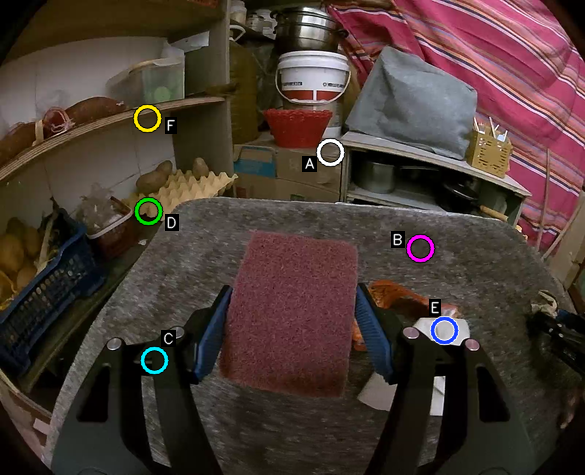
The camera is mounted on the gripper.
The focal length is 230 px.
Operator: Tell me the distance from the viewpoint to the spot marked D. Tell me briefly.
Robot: Looks like 20.9 in.
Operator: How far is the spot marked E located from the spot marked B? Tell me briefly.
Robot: Roughly 6.5 in.
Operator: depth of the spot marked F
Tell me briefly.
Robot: Close to 22.4 in.
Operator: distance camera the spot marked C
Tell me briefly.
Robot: Around 2.1 in.
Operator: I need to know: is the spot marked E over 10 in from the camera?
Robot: No
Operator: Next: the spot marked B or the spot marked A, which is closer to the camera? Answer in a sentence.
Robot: It's the spot marked B.
